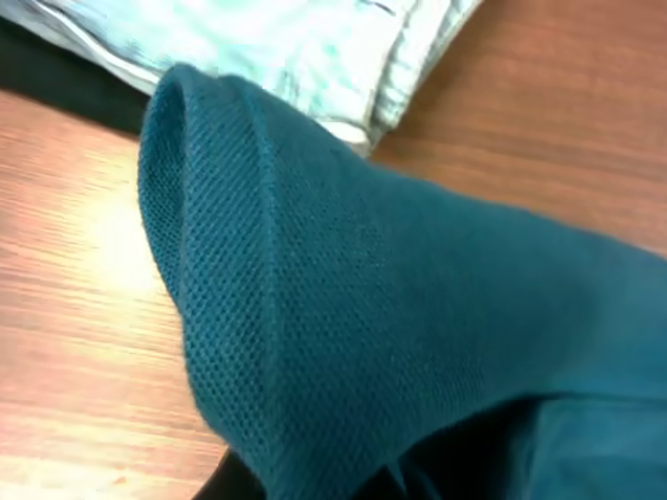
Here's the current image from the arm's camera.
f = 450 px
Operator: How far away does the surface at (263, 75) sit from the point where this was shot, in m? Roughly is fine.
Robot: 0.21 meters
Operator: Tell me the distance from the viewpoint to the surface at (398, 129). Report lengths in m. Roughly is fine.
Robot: 0.29 meters
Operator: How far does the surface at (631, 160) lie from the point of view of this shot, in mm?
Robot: 309 millimeters
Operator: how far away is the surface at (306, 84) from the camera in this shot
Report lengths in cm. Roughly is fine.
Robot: 20 centimeters
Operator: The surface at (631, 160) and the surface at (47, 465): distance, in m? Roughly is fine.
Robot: 0.41 meters
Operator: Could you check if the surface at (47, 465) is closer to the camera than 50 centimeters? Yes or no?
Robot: yes
